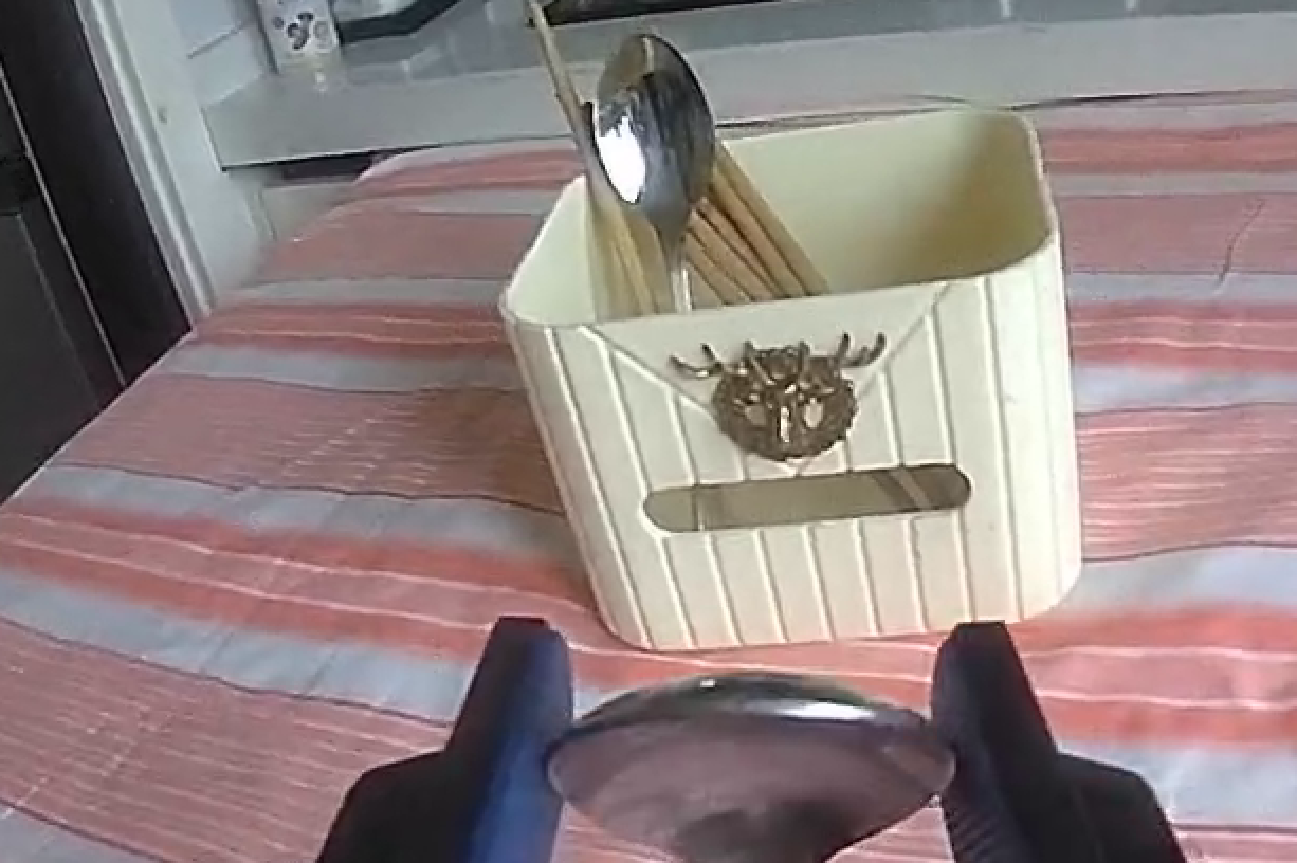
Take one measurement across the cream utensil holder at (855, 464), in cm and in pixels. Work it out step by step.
Real size ≈ 15.3 cm
Opposite edges: (538, 423), (1067, 356)
Size in pixels = sqrt((1067 - 538)^2 + (423 - 356)^2) = 533 px
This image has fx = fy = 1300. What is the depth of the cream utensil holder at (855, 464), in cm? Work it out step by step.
Depth = focal length * real size / size in pixels = 1300 * 15.3 / 533 = 37.3 cm
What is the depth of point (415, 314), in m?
0.665
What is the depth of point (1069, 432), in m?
0.375
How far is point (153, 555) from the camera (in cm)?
50.8
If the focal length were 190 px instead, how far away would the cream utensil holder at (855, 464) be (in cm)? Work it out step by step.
Depth = focal length * real size / size in pixels = 190 * 15.3 / 533 = 5.5 cm
